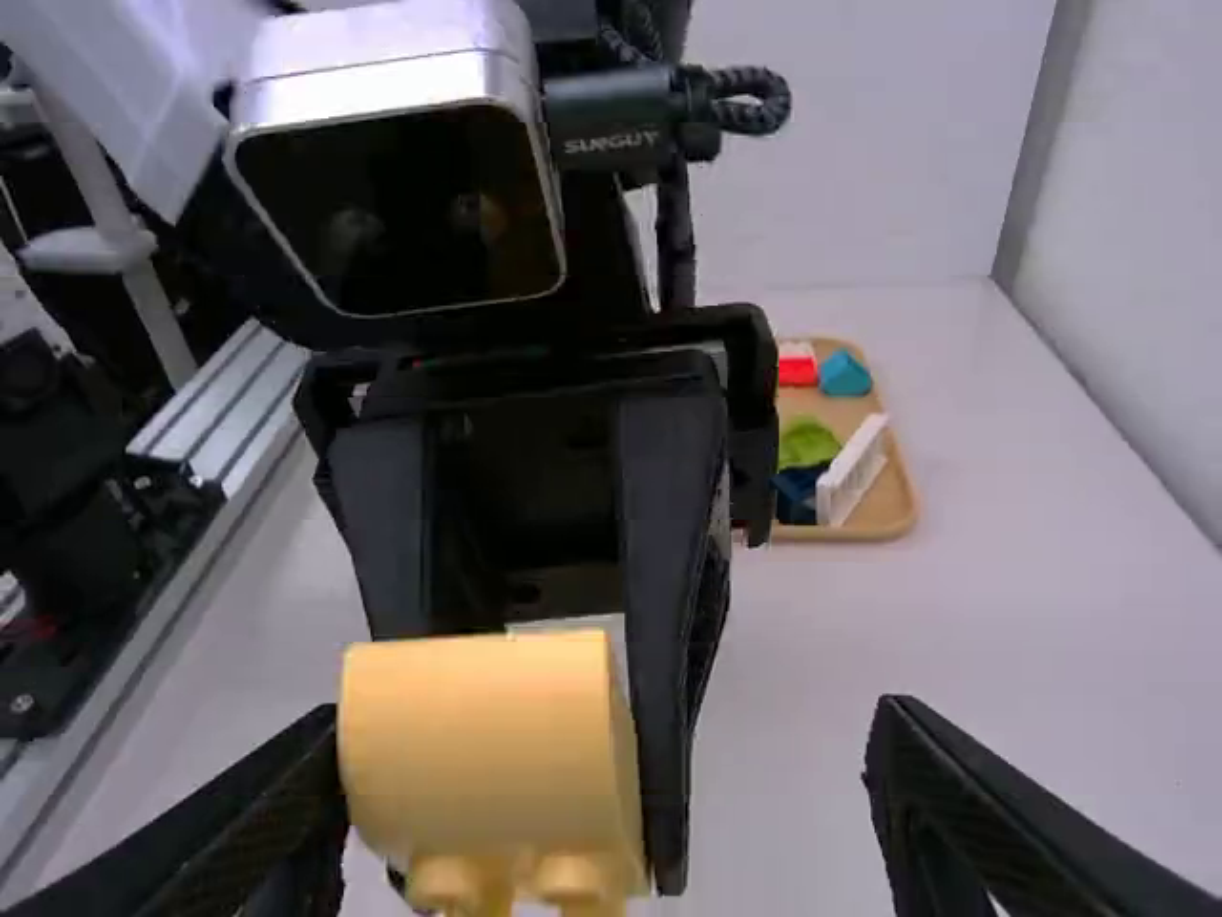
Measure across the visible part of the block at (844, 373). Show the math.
True size ≈ 4.1 cm
Opposite edges: (820, 373), (869, 373)
Size in the image = 869 - 820 = 49 px
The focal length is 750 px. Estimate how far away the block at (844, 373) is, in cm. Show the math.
Distance = focal length × true size / size in the image = 750 × 4.1 / 49 = 62.8 cm
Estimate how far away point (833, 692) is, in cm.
41.7
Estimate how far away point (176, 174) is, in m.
0.21
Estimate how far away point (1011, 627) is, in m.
0.44
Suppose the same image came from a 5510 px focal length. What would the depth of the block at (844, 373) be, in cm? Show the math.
Distance = focal length × true size / size in the image = 5510 × 4.1 / 49 = 461.0 cm
